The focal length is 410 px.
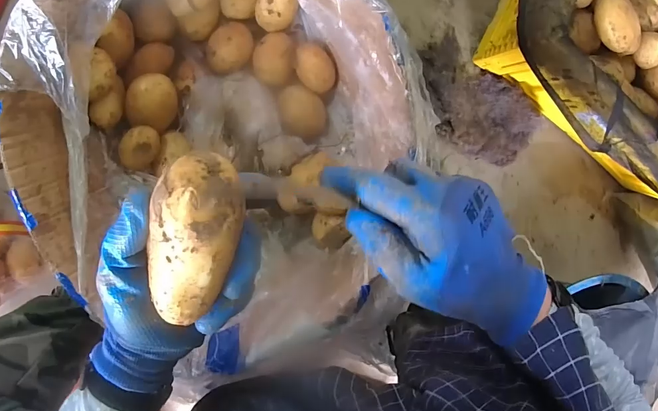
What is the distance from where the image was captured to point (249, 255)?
9.81 inches

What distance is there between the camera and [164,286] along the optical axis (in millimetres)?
215

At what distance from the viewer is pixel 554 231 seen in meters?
0.655

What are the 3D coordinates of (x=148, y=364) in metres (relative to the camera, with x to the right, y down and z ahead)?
(-0.125, 0.107, 0.248)

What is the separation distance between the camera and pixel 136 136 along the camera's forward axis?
49.3 centimetres

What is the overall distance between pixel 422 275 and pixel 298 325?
0.167 metres

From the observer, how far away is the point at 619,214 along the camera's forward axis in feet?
2.100

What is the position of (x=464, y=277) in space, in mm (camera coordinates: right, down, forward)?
(82, 41, 235)

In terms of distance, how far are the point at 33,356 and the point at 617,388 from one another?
555 mm

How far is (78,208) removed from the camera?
393 mm

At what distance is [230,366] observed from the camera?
0.360m

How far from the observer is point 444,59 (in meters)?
0.572

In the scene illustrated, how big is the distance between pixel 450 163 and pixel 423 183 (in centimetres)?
39.5

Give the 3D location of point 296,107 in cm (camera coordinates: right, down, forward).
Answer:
(-4.2, -13.4, 54.9)

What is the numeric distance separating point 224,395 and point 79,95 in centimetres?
39.3

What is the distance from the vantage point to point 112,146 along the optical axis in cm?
52.1
